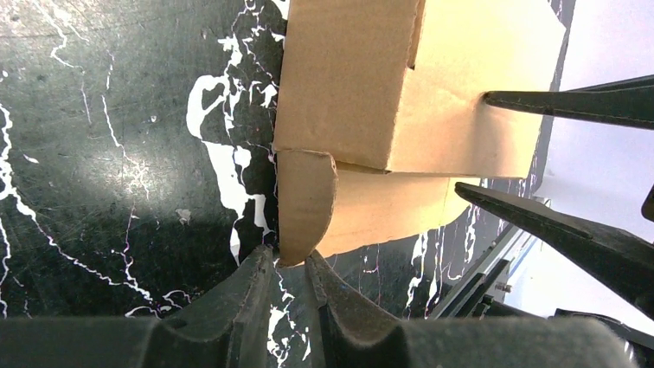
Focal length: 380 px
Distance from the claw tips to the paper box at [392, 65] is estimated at 8 centimeters.
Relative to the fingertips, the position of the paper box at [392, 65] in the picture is higher.
